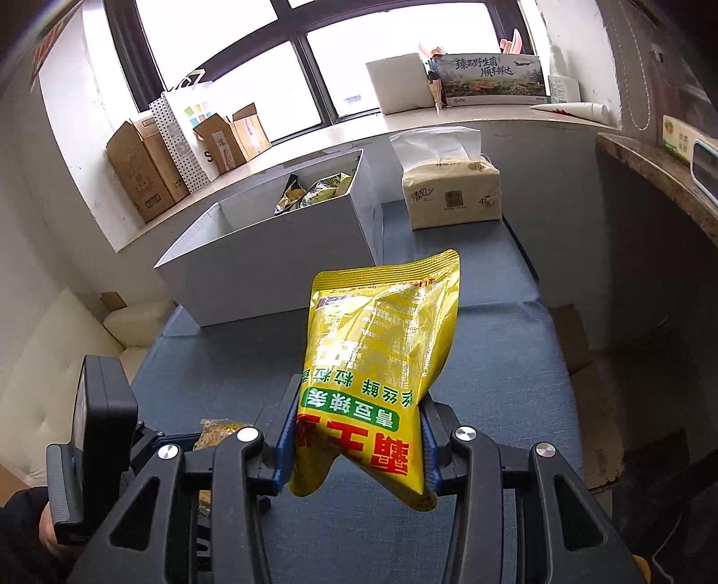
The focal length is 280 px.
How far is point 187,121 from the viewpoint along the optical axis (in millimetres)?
638

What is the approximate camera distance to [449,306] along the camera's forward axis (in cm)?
11.2

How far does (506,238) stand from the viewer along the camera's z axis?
1.011 feet

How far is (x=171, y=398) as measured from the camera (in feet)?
0.94

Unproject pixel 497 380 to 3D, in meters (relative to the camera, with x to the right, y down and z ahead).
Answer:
(0.113, 0.055, 0.191)

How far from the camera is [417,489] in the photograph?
0.07 metres

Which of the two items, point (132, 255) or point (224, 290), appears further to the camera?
point (132, 255)

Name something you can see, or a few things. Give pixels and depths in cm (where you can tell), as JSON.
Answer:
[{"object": "white divided box", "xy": [269, 252], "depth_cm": 27.2}, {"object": "yellow snack bag", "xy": [382, 360], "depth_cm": 9.9}, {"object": "tissue pack", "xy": [451, 193], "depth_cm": 32.5}, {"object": "cream sofa", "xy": [59, 360]}]

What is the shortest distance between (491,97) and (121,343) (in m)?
1.75

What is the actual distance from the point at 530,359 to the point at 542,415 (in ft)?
0.17

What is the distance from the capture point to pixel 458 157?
0.32 metres

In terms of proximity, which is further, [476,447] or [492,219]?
[492,219]

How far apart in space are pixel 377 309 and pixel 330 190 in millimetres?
227

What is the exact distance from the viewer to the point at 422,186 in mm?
326

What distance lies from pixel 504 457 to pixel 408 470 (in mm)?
31

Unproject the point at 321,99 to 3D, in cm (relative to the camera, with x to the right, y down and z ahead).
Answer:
(-11.6, -76.0, 77.4)

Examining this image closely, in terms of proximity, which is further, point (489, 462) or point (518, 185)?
point (518, 185)

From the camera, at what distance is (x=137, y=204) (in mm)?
759
